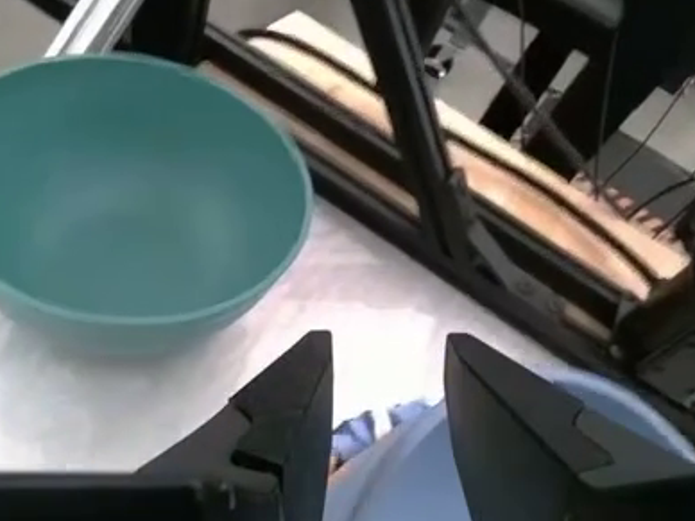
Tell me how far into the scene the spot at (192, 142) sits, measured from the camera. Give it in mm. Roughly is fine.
286 mm
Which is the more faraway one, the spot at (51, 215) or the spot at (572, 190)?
The spot at (572, 190)
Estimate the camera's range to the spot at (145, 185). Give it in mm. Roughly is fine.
289 mm
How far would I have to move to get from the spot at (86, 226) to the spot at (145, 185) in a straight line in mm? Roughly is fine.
35 mm
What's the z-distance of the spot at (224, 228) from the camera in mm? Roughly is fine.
287 mm
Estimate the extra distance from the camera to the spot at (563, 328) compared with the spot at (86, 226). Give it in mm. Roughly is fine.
66 mm
